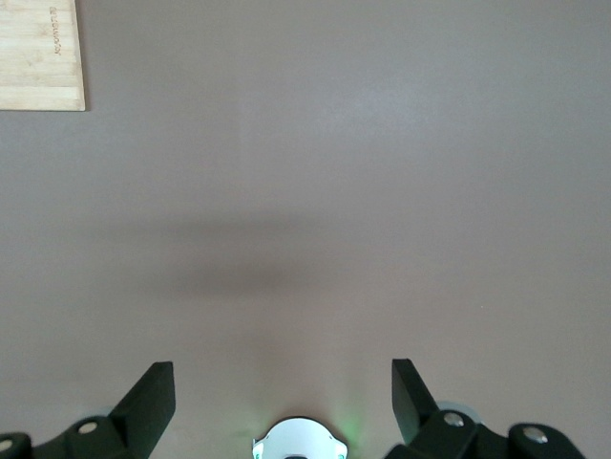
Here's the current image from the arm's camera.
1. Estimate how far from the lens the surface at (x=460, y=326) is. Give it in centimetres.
67.9 centimetres
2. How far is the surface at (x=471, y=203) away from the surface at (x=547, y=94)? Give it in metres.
0.206 metres
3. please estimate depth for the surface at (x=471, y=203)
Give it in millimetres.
630 millimetres
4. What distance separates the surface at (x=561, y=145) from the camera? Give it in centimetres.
60.3 centimetres
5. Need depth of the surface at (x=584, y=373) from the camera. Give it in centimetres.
68.8 centimetres
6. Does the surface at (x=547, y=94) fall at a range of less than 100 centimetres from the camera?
yes
